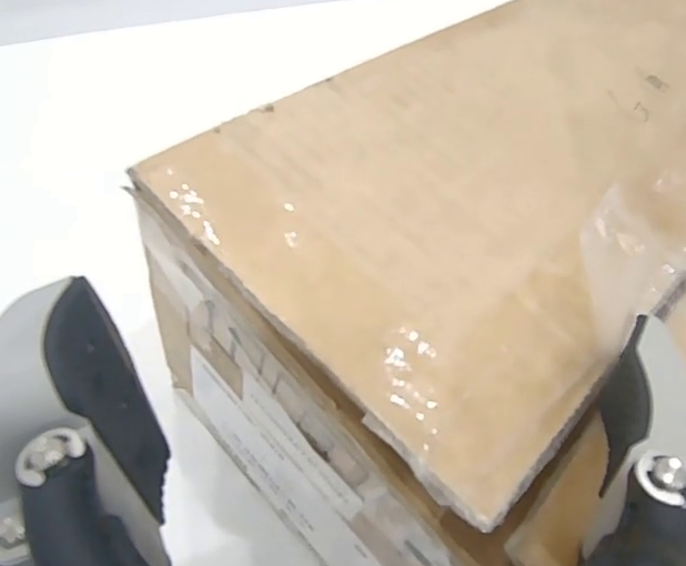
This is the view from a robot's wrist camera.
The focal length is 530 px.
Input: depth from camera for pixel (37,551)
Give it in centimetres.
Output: 6.8 centimetres
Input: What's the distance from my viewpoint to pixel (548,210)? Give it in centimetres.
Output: 14.5 centimetres
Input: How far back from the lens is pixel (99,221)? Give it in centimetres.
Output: 30.8 centimetres
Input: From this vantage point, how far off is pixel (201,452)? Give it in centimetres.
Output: 26.0 centimetres
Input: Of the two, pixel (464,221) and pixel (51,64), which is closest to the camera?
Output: pixel (464,221)
